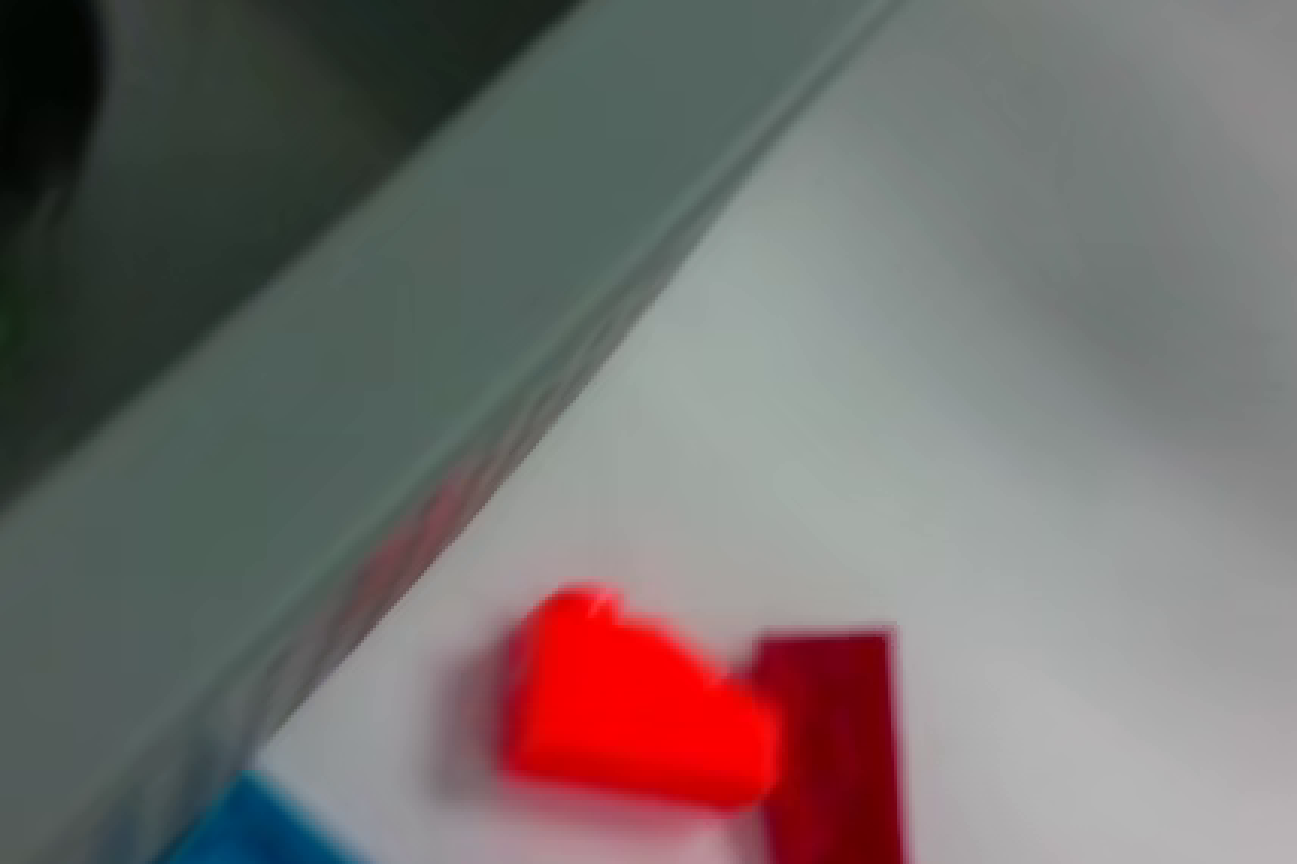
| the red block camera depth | 222 mm. |
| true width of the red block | 22 mm. |
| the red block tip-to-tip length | 34 mm. |
